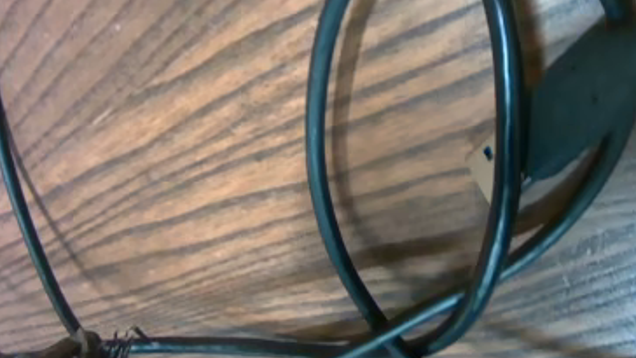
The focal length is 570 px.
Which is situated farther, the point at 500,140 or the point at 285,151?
the point at 285,151

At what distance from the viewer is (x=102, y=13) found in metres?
0.156

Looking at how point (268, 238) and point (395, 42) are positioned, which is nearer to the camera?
point (395, 42)

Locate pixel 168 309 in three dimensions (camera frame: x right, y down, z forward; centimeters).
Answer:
(-4.8, 4.3, 19.8)

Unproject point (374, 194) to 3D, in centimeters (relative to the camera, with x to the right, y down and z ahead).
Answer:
(1.3, 0.4, 13.0)

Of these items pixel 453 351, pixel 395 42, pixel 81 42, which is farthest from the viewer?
pixel 81 42

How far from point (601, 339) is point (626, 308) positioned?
10 millimetres

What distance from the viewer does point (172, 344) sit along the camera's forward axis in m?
0.202

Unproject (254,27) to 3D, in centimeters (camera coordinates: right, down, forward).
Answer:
(-1.4, -3.4, 13.0)

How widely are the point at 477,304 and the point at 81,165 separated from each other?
0.437 feet

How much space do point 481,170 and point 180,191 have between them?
0.299 feet

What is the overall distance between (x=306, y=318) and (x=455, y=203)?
2.46 inches

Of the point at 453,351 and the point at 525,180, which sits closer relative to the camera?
the point at 525,180

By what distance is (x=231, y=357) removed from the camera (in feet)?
0.621

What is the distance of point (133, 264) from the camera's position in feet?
0.647

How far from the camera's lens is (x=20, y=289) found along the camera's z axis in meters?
0.251

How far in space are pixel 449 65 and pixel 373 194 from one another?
3.7cm

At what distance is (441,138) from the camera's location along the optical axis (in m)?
0.115

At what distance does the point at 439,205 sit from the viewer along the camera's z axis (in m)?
0.122

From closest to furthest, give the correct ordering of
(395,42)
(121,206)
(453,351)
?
(395,42), (453,351), (121,206)

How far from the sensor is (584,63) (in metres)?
0.086

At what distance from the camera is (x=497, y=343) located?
0.128 meters

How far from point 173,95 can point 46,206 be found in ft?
0.285
